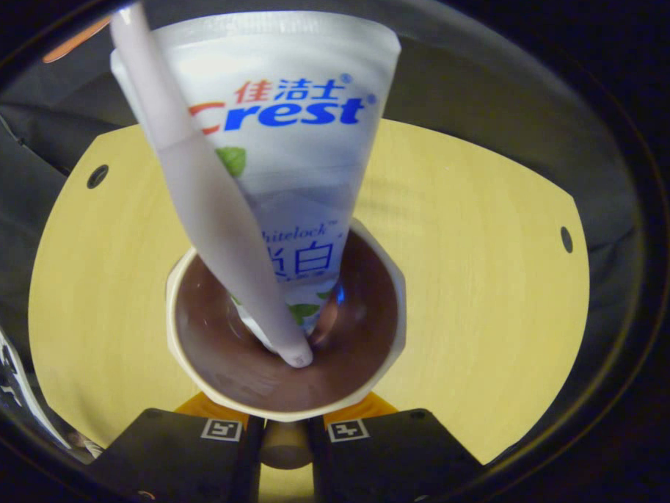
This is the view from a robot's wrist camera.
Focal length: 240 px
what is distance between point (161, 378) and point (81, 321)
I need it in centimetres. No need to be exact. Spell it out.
seventeen centimetres
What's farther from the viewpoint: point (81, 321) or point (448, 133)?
point (448, 133)
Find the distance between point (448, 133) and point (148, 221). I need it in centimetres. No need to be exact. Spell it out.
forty-eight centimetres
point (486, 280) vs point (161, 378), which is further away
point (486, 280)
